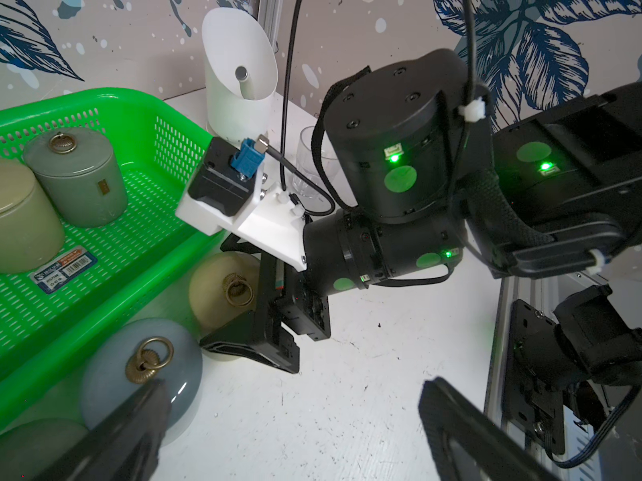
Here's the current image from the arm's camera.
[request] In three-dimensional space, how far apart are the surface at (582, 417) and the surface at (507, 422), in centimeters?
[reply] My estimate is 12.0 cm.
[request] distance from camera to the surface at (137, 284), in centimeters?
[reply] Somewhere near 20.6 cm.
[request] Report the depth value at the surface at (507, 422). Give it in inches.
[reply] Estimated at 13.9 in.
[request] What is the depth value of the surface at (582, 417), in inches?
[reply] 15.3 in or so.
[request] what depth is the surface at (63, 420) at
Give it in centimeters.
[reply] It's roughly 15.9 cm from the lens.
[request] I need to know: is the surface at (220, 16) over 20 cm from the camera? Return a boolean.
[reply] true
